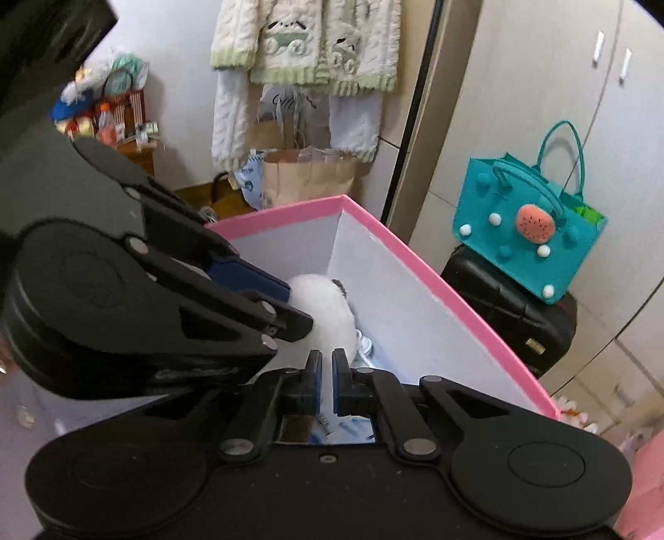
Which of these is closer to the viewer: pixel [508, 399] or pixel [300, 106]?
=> Pixel [508, 399].
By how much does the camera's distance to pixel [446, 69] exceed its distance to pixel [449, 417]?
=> 65.2 cm.
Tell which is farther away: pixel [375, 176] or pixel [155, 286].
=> Pixel [375, 176].
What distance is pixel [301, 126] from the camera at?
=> 132.7 cm.
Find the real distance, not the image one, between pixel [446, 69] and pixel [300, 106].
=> 73.8 cm.
